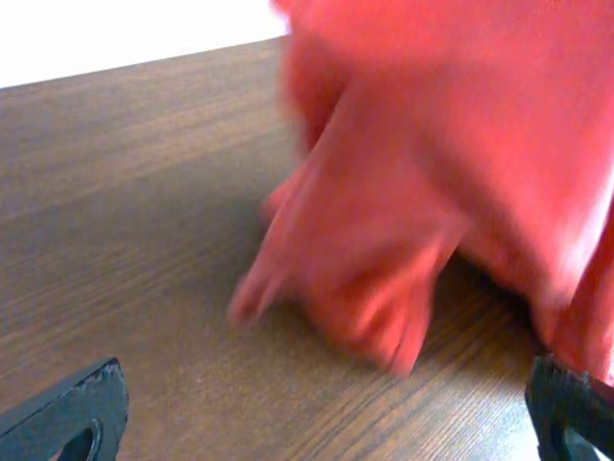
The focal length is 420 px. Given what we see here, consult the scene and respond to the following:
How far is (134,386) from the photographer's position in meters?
0.247

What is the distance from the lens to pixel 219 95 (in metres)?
0.433

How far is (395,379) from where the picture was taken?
0.918ft

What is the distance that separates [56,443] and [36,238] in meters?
0.263

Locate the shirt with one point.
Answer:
(457, 192)

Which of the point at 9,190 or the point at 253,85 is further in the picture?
the point at 253,85

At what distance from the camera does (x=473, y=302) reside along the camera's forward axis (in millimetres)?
333

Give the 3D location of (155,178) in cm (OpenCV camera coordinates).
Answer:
(-12.3, -4.2, 34.7)

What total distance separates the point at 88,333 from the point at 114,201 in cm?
10.8

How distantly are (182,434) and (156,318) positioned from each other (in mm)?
75

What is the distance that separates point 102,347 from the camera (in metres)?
0.257

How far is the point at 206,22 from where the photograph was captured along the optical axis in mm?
457

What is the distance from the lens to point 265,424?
0.811 ft

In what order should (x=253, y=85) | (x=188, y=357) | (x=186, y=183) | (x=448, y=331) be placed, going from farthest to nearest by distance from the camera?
(x=253, y=85)
(x=186, y=183)
(x=448, y=331)
(x=188, y=357)

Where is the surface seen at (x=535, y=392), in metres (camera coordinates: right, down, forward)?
(0.051, 0.036, 0.090)

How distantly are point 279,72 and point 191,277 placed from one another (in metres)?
0.286

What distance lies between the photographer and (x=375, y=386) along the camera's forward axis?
0.898ft

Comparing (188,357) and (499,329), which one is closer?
(188,357)
